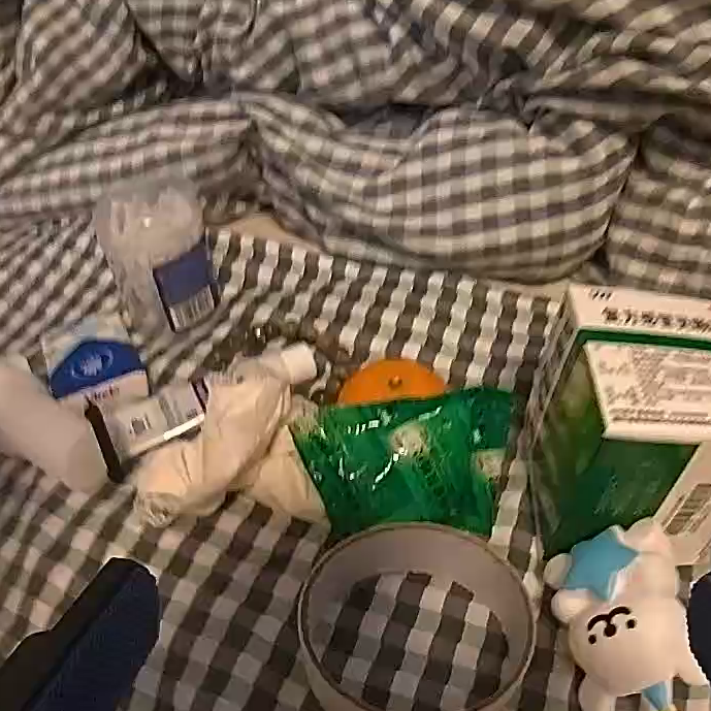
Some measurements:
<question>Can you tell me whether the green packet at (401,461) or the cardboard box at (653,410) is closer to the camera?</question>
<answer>the cardboard box</answer>
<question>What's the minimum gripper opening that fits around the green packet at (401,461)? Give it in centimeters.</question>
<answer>approximately 4.8 cm</answer>
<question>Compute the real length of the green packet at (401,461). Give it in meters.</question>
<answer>approximately 0.081 m</answer>
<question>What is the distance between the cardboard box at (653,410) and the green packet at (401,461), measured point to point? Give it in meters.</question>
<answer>approximately 0.098 m</answer>
